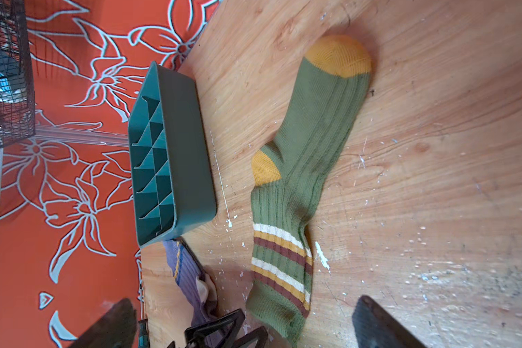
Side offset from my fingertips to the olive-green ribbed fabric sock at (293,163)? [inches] 2.3 right
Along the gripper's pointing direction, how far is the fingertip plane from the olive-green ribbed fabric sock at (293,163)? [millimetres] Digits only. 184
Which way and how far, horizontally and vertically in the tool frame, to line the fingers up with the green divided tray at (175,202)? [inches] 4.2 left / 4.1 down
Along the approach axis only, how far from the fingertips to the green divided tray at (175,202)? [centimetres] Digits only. 24.1
